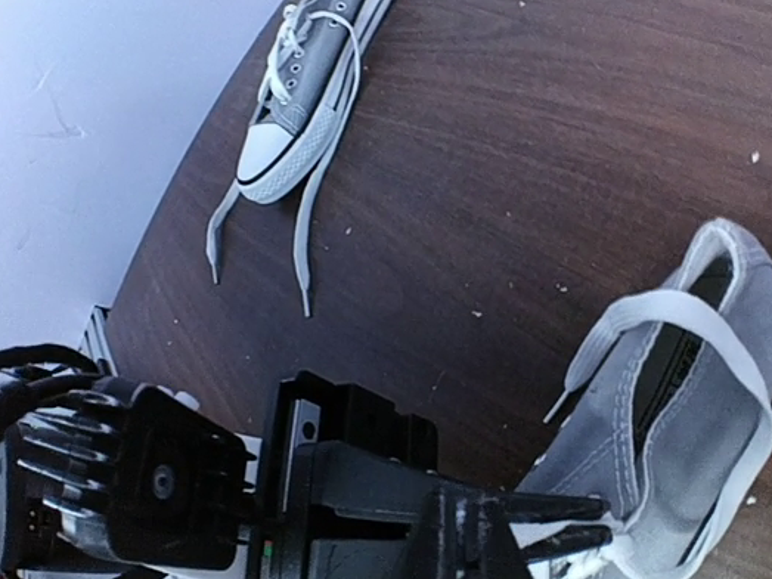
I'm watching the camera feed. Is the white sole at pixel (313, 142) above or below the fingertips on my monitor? The white sole at pixel (313, 142) appears above the fingertips in the 2D image.
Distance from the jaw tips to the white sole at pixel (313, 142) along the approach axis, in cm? Something like 30 cm.
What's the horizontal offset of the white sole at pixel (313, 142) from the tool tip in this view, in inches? Something like 4 in to the left.
